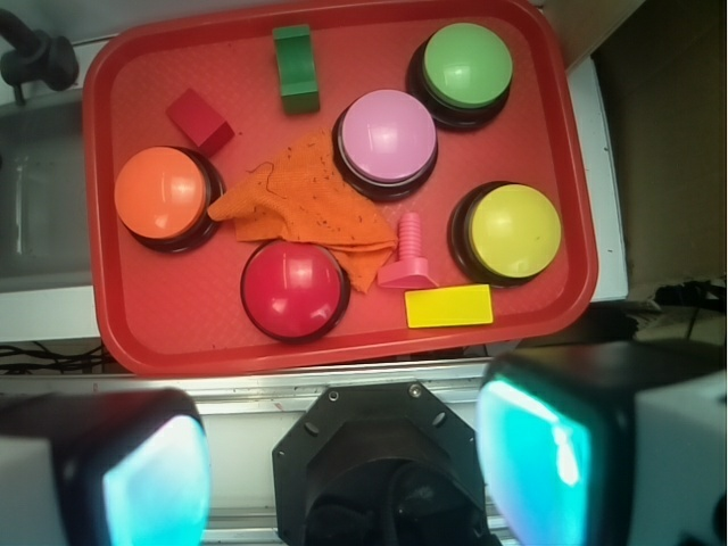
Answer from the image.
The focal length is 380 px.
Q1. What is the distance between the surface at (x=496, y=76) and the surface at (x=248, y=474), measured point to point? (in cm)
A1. 36.2 centimetres

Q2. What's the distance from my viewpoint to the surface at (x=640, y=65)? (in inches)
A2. 11.0 inches

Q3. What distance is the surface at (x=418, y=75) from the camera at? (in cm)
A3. 29.0 centimetres

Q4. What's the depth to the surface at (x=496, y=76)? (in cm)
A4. 27.7 centimetres

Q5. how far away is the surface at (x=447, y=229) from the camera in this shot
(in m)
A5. 0.304 metres

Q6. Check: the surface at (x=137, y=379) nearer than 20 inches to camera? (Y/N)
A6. Y

